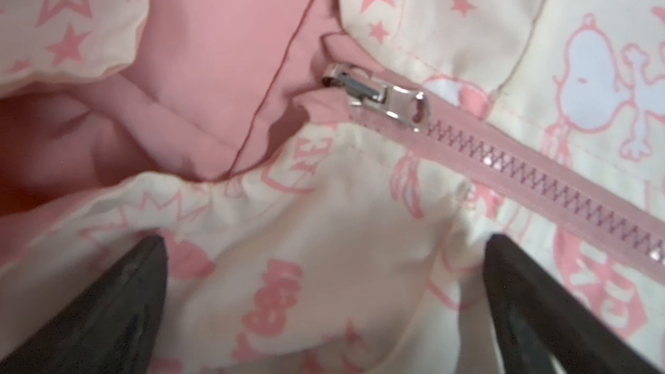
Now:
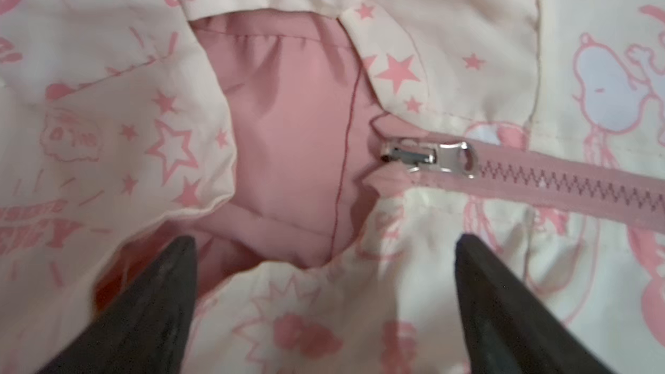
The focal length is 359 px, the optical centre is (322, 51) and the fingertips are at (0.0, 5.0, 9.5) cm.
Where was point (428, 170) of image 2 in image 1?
[372, 109]
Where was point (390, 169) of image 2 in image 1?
[329, 95]
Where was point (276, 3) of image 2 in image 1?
out of view
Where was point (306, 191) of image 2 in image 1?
[222, 90]
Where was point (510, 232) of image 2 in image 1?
[438, 200]
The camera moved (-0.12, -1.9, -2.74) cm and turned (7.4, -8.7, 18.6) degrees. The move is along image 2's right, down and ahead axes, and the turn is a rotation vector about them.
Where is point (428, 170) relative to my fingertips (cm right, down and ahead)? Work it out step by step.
Match in image 1: (372, 109)
Lens distortion: small, but non-square pixels can throw off triangulation
Depth ≈ 13.1 cm
Right of the camera ≈ 3.9 cm
Down from the camera ≈ 4.1 cm
From the fingertips = (right, down, depth) - fingertips = (3.9, 4.1, 13.1) - (0.0, 5.0, 9.5) = (3.9, -0.9, 3.6) cm
Between the fingers? no
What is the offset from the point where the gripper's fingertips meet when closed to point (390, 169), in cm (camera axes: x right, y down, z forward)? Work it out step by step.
Match in image 1: (329, 95)
Lens distortion: small, but non-square pixels can throw off triangulation
Depth ≈ 13.5 cm
Right of the camera ≈ 2.6 cm
Down from the camera ≈ 4.1 cm
From the fingertips = (right, down, depth) - fingertips = (2.6, 4.1, 13.5) - (0.0, 5.0, 9.5) = (2.6, -0.9, 4.0) cm
Between the fingers? no
